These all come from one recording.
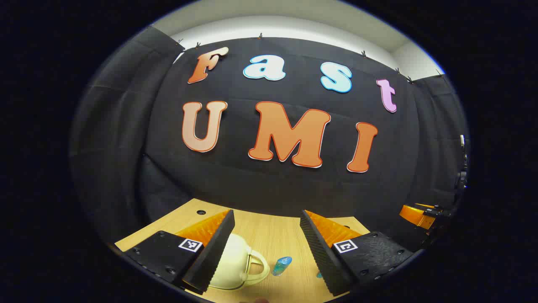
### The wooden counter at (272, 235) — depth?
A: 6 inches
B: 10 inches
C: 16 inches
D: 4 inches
C

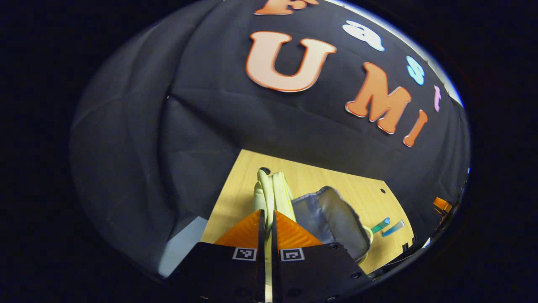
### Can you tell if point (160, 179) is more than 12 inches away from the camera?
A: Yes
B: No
A

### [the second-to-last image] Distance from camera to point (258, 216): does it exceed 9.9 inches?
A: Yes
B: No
A

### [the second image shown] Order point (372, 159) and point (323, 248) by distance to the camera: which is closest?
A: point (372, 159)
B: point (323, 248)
B

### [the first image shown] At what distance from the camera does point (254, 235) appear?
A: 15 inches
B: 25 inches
A

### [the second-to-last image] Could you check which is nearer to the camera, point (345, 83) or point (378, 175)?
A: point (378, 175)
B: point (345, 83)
B

